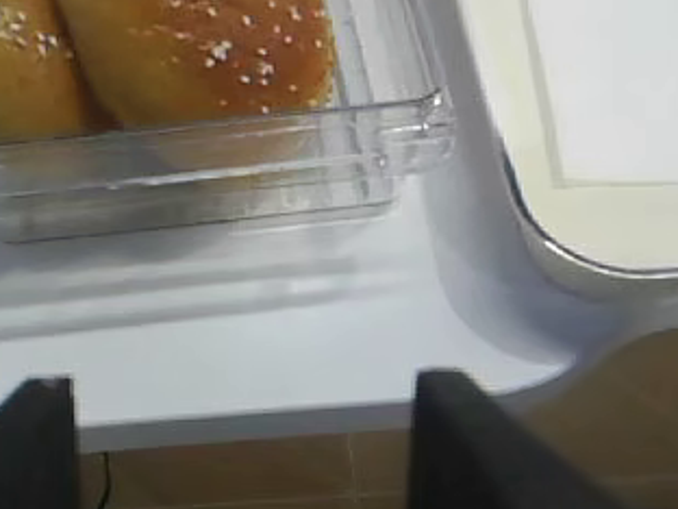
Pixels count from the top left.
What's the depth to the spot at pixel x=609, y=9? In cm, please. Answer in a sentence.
The range from the camera to the spot at pixel x=609, y=9 is 35.8 cm.
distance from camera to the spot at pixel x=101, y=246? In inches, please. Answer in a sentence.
The spot at pixel x=101, y=246 appears at a camera distance of 11.8 in.
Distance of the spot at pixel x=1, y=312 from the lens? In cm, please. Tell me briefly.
The spot at pixel x=1, y=312 sits 28.7 cm from the camera.
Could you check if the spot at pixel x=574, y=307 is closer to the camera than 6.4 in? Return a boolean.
false
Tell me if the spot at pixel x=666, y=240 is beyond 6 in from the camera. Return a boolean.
true
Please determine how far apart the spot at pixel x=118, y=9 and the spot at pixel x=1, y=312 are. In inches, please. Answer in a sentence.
Measured in 3D, the distance from the spot at pixel x=118, y=9 to the spot at pixel x=1, y=312 is 3.6 in.
